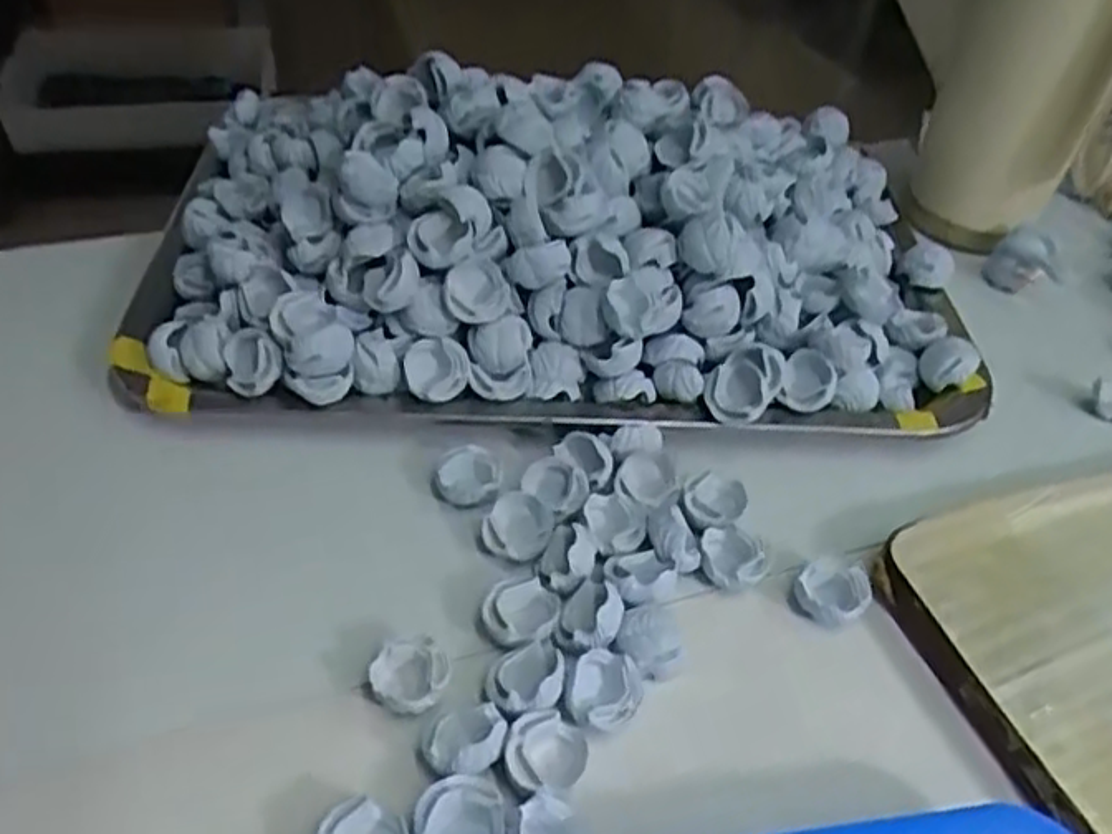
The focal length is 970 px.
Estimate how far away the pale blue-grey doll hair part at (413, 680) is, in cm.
29.3
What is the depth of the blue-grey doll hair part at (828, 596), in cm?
32.9
